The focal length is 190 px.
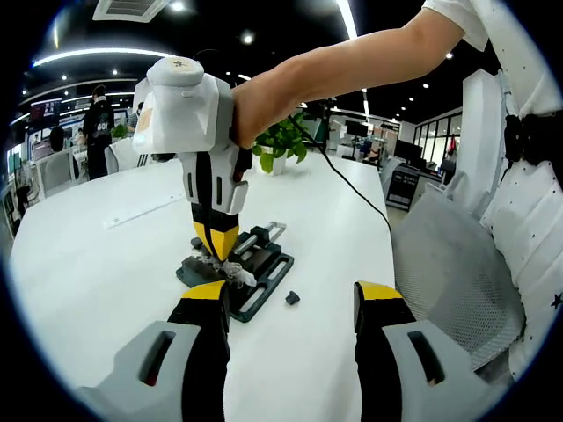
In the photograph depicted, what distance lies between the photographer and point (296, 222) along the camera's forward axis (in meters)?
0.451

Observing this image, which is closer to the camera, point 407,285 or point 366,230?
point 407,285

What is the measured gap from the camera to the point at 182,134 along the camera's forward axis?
0.348ft

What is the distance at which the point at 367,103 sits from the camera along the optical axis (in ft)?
17.477

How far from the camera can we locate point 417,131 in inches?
198.28

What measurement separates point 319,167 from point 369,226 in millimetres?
774

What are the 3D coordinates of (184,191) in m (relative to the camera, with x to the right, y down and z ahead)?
(-0.345, -0.046, 0.550)

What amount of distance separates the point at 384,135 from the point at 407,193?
11.505ft

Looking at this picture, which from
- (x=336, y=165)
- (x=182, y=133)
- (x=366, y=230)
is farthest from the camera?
(x=336, y=165)

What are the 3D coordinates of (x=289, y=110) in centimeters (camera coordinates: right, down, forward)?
(0.1, -8.4, 15.0)

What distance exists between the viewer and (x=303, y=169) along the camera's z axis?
1.056 metres

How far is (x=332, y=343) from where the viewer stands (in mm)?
171

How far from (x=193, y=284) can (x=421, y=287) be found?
35.1cm

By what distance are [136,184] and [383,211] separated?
949 mm

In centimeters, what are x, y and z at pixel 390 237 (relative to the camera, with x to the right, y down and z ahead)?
(26.3, 8.4, 42.6)

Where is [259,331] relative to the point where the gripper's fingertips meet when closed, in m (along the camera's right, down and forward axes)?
(-0.038, 0.090, 0.065)

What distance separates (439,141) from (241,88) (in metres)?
5.788

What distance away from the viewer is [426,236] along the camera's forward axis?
0.988 feet

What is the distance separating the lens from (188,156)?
0.563ft

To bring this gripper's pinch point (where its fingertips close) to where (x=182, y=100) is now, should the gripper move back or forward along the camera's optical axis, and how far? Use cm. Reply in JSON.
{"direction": "back", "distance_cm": 2.4}

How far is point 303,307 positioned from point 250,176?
660 mm

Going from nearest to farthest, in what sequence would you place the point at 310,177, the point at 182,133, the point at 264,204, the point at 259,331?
the point at 182,133
the point at 259,331
the point at 264,204
the point at 310,177

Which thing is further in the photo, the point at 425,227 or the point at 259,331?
the point at 425,227

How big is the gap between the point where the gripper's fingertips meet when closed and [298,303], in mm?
137

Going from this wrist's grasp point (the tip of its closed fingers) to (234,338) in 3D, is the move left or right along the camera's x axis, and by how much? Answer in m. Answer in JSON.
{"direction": "left", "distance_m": 0.065}

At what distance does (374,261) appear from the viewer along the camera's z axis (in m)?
0.331

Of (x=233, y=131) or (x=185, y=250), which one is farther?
(x=185, y=250)
